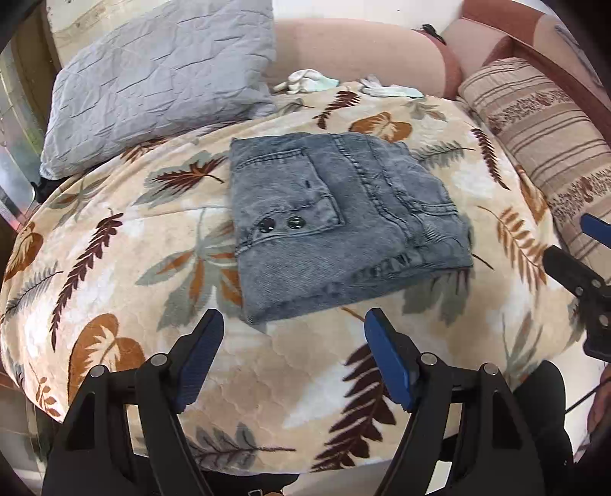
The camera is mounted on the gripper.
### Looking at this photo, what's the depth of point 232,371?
Approximately 17.4cm

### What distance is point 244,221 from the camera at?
Approximately 19.4cm

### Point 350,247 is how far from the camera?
Approximately 16.5cm

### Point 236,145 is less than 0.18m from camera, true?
No

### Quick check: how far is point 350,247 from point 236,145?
Approximately 20.4cm

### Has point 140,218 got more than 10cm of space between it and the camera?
Yes

